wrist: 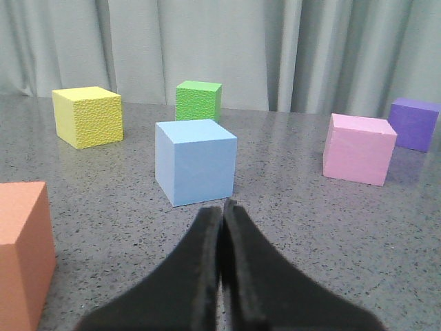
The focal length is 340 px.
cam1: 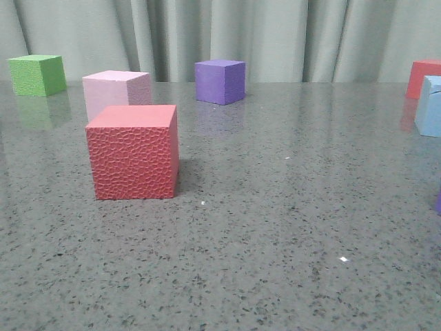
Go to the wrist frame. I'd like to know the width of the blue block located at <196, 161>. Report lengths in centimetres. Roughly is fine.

8 cm

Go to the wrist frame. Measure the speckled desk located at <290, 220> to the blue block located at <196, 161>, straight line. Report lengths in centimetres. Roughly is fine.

10 cm

